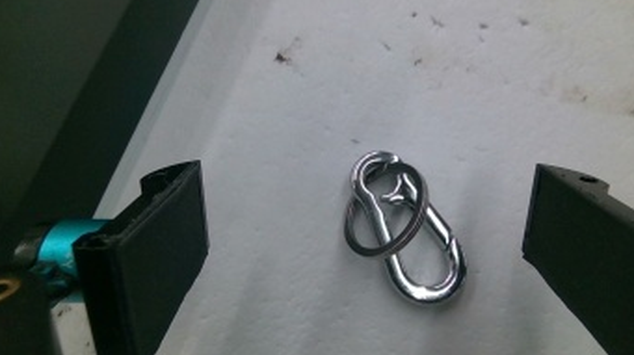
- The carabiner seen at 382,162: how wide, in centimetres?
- Around 2.7 centimetres.
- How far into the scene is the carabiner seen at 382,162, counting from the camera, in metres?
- Around 0.129 metres.
